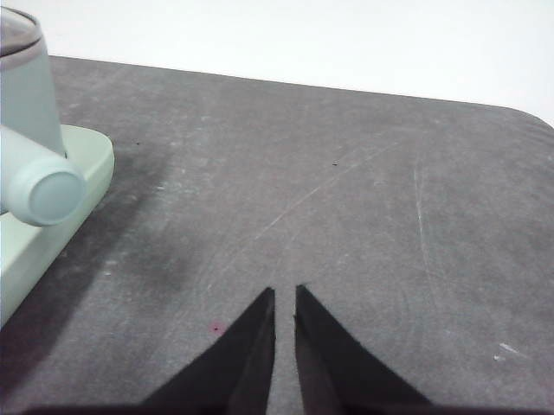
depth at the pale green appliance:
16.0cm
